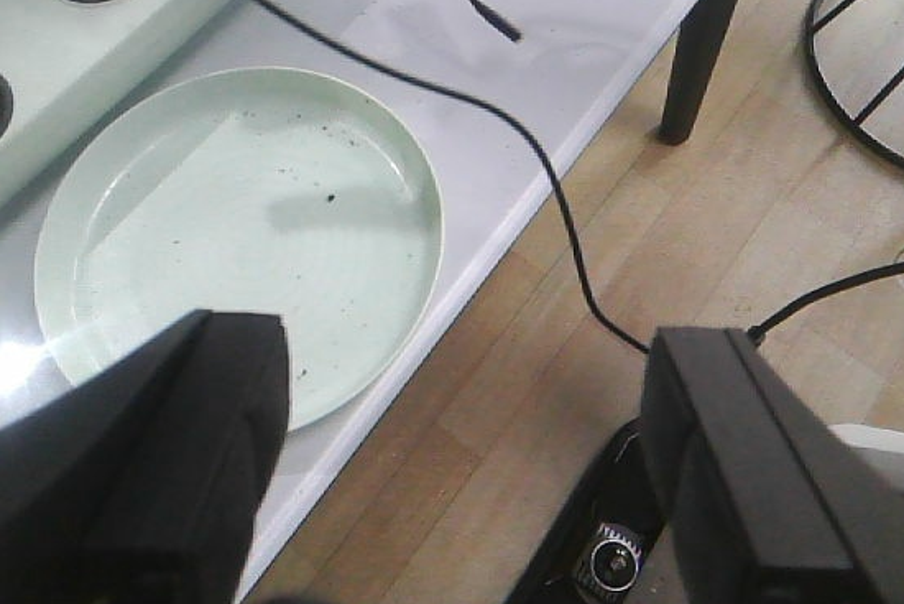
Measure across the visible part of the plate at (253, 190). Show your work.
Actual size ≈ 18.2 cm
Edge pixels: (53, 198), (434, 278)
Apparent size = √((434 − 53)² + (278 − 198)²) = 389 px
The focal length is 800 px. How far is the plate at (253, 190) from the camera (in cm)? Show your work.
Distance = focal length × actual size ÷ apparent size = 800 × 18.2 ÷ 389 = 37.4 cm
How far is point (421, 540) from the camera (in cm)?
103.8
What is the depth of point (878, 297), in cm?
117.2
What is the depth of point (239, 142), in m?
0.41
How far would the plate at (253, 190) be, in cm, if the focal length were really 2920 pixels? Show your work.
Distance = focal length × actual size ÷ apparent size = 2920 × 18.2 ÷ 389 = 136.6 cm
